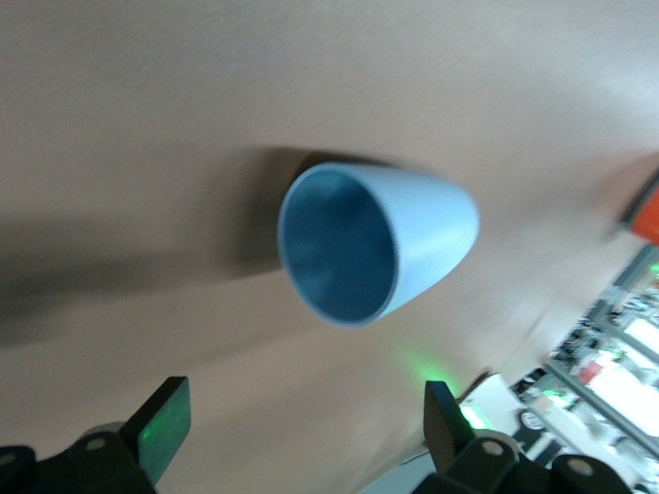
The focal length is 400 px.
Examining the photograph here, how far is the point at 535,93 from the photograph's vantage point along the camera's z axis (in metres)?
0.307

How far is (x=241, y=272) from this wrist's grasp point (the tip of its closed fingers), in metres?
0.089

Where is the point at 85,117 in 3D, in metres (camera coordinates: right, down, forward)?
(-0.085, -0.046, 0.136)

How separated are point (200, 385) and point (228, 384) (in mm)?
24

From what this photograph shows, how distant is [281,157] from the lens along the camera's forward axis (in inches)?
7.73

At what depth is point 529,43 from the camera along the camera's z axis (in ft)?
0.870

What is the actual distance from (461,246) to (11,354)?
0.730ft

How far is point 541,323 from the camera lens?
36.25 inches

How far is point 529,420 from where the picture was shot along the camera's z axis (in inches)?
30.76

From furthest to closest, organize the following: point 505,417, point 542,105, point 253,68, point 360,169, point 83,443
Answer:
point 505,417
point 542,105
point 360,169
point 253,68
point 83,443

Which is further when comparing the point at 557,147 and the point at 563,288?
the point at 563,288

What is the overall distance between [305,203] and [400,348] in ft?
0.944

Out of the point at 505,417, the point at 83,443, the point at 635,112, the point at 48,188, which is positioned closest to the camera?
the point at 83,443

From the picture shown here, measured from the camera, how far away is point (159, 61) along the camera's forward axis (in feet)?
0.457

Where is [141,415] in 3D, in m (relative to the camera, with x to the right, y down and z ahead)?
(-0.058, 0.050, 0.120)

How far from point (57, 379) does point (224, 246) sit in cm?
10.2

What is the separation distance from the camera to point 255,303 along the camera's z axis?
24.9 cm

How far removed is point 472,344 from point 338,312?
0.499 m

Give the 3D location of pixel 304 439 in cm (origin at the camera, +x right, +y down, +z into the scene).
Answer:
(-3.1, 20.6, 43.5)

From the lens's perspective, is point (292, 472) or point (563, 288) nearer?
point (292, 472)

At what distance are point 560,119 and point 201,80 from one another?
1.108ft

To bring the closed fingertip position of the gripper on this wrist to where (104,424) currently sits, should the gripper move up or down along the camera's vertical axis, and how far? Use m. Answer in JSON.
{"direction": "down", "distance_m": 0.033}

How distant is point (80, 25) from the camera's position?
0.121 m

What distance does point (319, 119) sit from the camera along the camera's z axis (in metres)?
0.197

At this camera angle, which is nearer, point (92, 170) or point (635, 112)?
point (92, 170)

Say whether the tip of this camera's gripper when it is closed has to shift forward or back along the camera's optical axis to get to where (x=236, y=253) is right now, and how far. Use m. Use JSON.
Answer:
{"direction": "forward", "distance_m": 0.050}

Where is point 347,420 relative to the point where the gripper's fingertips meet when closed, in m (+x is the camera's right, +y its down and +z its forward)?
(0.028, 0.143, 0.319)
